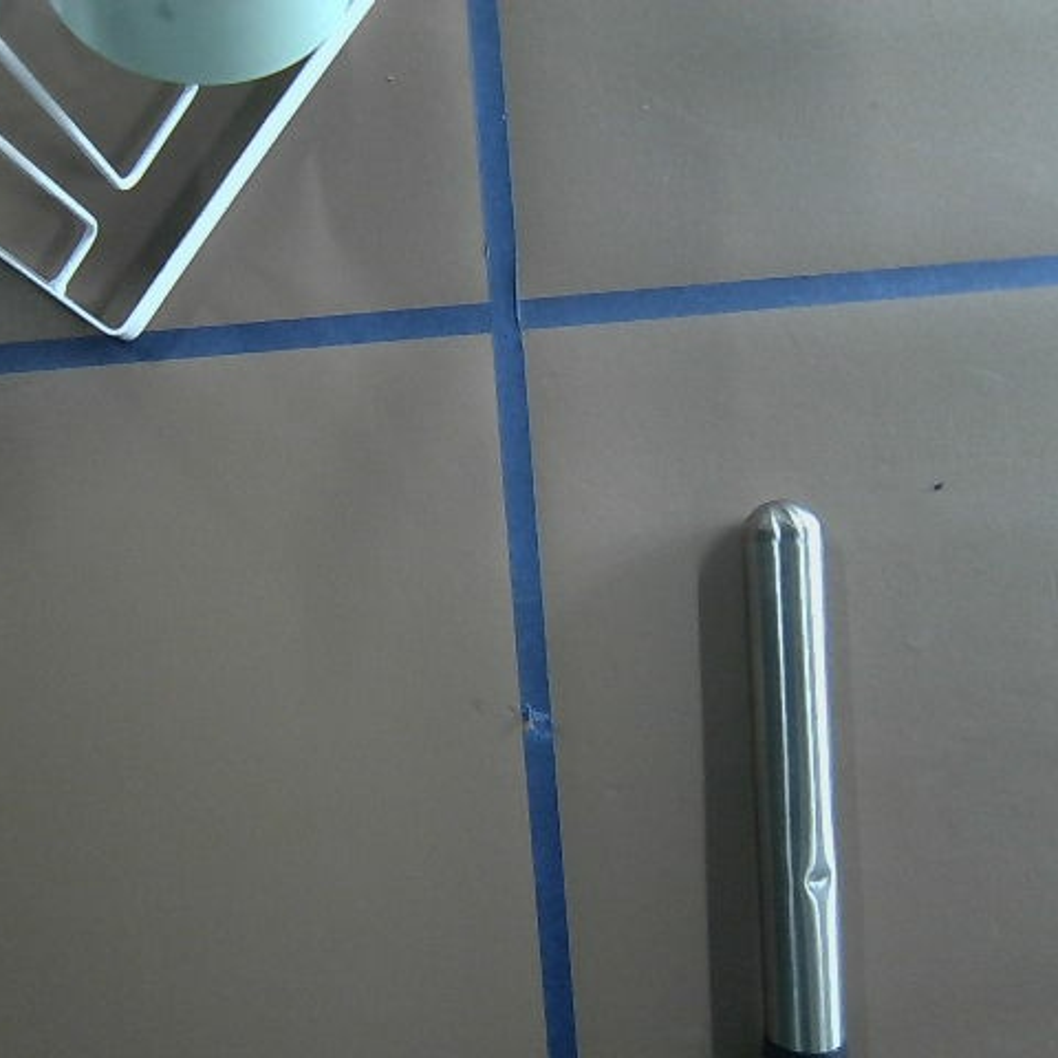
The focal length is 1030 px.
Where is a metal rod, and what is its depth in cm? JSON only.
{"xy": [803, 957], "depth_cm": 32.5}
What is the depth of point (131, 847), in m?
0.35
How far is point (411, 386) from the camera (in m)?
0.34
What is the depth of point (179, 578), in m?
0.34
